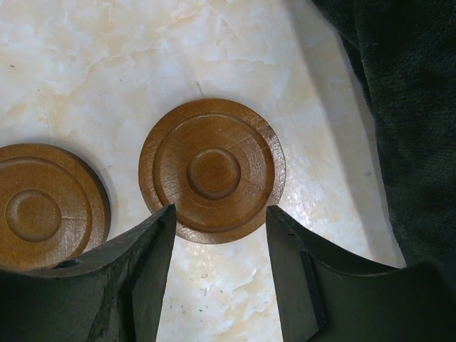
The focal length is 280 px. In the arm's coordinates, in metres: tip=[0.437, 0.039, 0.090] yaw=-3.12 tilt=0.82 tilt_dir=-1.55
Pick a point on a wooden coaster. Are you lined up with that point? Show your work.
Wooden coaster: pixel (212, 171)
Going straight down, the gripper lands at: (221, 195)
Gap right in the image: about -0.007 m
Gap up in the image: about 0.018 m
Image right, in the arm's axes = (cos(yaw), sin(yaw)) = (cos(-3.12), sin(-3.12)) = (-1.000, -0.022)
Image up, in the arm's axes = (-sin(yaw), cos(yaw)) = (0.022, -1.000)
Move = gap right * image right + gap up * image up = -0.007 * (-1.000, -0.022) + 0.018 * (0.022, -1.000) = (0.007, -0.018) m
Goal = tip + move = (0.437, 0.039) + (0.007, -0.018) = (0.444, 0.021) m
Length of the move = sqrt(0.007^2 + (-0.018)^2) = 0.019 m
Lined up (within 0.02 m)? 0.019 < 0.02, so yes
